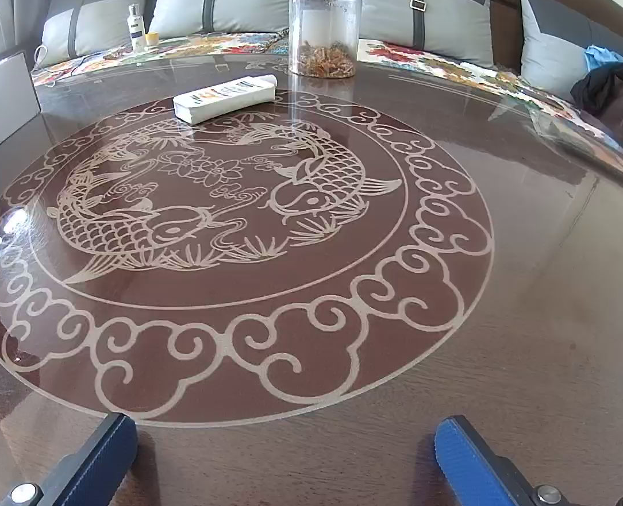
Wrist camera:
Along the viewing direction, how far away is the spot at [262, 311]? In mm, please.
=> 141 millimeters
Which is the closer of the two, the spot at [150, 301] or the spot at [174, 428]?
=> the spot at [174, 428]
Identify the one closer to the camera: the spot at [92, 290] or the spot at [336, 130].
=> the spot at [92, 290]
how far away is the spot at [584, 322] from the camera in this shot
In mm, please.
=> 149 millimeters
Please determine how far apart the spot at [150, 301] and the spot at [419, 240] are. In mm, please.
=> 134 millimeters
